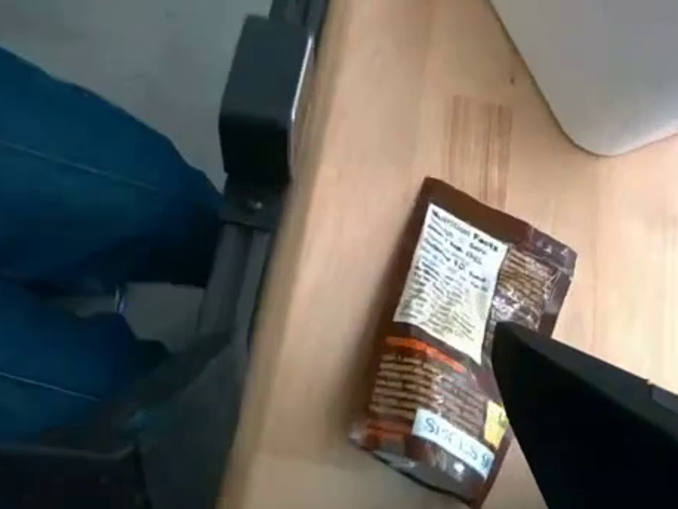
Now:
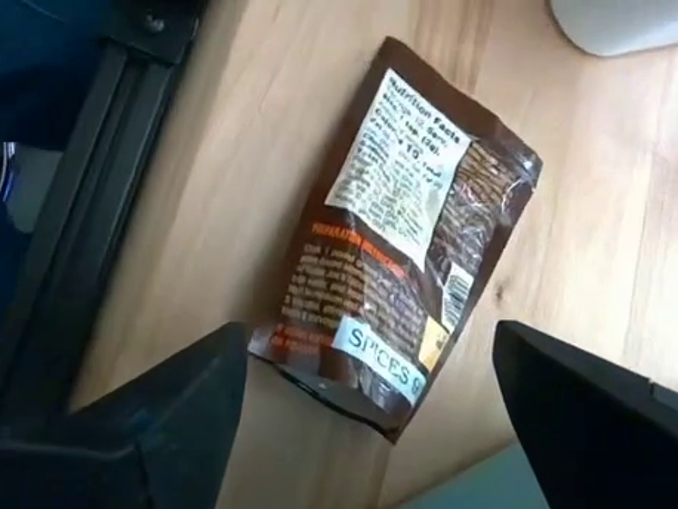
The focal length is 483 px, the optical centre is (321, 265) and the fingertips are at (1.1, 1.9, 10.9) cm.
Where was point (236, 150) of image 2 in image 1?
[320, 290]
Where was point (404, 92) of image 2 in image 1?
[446, 219]
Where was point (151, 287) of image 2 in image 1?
[269, 402]
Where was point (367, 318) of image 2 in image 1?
[437, 408]
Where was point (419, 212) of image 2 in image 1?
[471, 314]
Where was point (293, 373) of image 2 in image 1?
[385, 457]
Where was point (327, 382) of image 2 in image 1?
[413, 462]
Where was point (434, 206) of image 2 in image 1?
[483, 307]
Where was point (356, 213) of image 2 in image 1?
[418, 325]
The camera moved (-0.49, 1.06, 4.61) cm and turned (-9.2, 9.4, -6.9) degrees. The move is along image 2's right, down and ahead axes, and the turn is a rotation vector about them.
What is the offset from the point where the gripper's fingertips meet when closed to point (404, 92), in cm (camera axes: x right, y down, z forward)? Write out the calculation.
In image 1: (446, 219)
Lens distortion: small
With the camera's turn undone = (446, 219) rotated by (9.2, -9.4, 6.9) degrees = (376, 152)
Parallax in y = 152 - 92 = 60 px
Pixels from centre = 152 - 265 = -113 px
Depth = (focal length × move down - pixels from centre × move ahead) / parallax = (483 × 1.06 - (-113) × 4.61) / 60 = (511.98 - (-520.93)) / 60 = 1032.91 / 60 = 17.2 cm
Right of the camera = (x - centre x) × depth / focal length = (404 - 321) × 17.2 / 483 = 3.0 cm
Down from the camera = (y - centre y) × depth / focal length = (92 - 265) × 17.2 / 483 = -6.2 cm
Offset = (right, down, depth) - fingertips = (3.0, -6.2, 17.2) - (1.1, 1.9, 10.9) = (1.9, -8.1, 6.3) cm
Between the fingers? no
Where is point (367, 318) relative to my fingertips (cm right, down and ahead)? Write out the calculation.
In image 1: (437, 408)
Lens distortion: small
With the camera's turn undone = (437, 408) rotated by (9.2, -9.4, 6.9) degrees = (341, 332)
Parallax in x = 341 - 367 = -26 px
Pixels from centre = 341 - 321 = 20 px
Depth = (focal length × move right - pixels from centre × move ahead) / parallax = (483 × (-0.49) - 20 × 4.61) / (-26) = (-236.67 - 92.2) / (-26) = -328.87 / (-26) = 12.6 cm
Right of the camera = (x - centre x) × depth / focal length = (367 - 321) × 12.6 / 483 = 1.2 cm
Down from the camera = (y - centre y) × depth / focal length = (318 - 265) × 12.6 / 483 = 1.4 cm
Offset = (right, down, depth) - fingertips = (1.2, 1.4, 12.6) - (1.1, 1.9, 10.9) = (0.1, -0.5, 1.7) cm
Between the fingers? no
